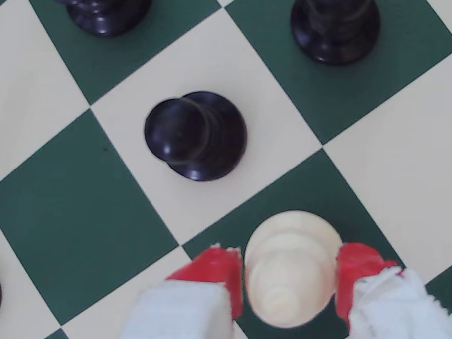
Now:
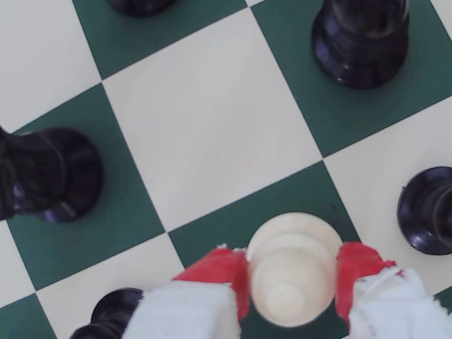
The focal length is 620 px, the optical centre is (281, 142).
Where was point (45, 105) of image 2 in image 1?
out of view
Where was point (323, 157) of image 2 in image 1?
[91, 105]
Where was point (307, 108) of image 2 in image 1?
[73, 64]
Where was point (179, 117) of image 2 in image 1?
out of view
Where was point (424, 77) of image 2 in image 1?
[172, 12]
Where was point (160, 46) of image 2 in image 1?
out of view
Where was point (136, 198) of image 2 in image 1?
out of view
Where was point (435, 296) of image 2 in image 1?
[217, 223]
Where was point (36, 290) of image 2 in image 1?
out of view
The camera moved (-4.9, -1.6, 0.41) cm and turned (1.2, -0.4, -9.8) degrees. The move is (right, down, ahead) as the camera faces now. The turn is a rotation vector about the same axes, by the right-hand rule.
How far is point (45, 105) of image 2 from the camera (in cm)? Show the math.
In image 1: out of view, so can't triangulate
Depth ≈ 13.5 cm
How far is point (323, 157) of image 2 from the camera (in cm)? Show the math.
In image 1: (91, 105)
Lens distortion: too large to triangulate
Depth ≈ 13.0 cm
